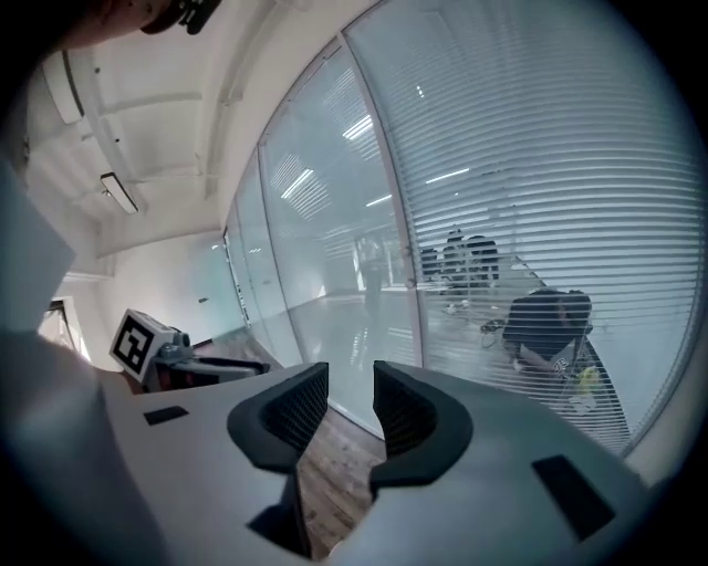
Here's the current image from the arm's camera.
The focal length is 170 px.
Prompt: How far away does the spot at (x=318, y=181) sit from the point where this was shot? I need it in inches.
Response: 29.8 in

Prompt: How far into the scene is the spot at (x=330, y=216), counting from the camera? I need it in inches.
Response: 29.8 in

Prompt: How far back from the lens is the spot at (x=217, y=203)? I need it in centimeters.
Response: 312.0 cm

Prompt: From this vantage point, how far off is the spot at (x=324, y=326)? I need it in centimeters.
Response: 102.9 cm

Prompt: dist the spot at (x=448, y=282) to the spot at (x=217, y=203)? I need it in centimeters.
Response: 475.2 cm

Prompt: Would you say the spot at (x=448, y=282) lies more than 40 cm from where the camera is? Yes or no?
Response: yes

